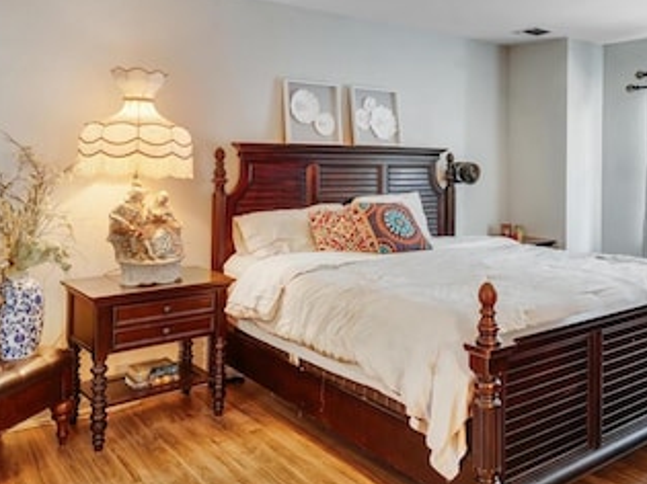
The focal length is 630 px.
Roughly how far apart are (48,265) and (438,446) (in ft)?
7.50

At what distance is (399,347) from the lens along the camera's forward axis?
95.0 inches

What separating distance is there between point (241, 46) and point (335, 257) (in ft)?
4.99

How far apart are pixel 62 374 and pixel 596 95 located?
4.41m

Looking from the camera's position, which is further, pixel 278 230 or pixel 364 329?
pixel 278 230

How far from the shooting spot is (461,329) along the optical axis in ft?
7.40

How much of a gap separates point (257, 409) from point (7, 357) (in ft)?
4.29

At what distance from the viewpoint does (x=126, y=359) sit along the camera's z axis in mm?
3793

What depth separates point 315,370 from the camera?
9.79 feet

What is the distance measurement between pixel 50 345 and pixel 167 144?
1.23 meters

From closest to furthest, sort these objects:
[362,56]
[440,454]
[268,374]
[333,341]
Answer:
[440,454] → [333,341] → [268,374] → [362,56]

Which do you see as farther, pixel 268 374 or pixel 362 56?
pixel 362 56

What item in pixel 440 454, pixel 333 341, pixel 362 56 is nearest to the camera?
pixel 440 454

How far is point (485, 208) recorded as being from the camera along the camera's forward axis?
17.4 ft

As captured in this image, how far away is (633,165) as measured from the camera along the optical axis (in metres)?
4.90

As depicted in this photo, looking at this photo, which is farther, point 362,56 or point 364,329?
point 362,56

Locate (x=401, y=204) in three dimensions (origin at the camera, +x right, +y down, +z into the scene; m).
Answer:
(0.51, -0.25, 3.99)

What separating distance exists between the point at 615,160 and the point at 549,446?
3.39m

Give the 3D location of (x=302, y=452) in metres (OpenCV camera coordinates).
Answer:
(-0.08, 0.97, 3.10)

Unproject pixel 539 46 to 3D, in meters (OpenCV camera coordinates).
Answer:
(1.82, -1.65, 4.99)

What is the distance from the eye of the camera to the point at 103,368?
313cm

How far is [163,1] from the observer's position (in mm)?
3581

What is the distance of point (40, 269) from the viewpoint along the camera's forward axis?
3.43m
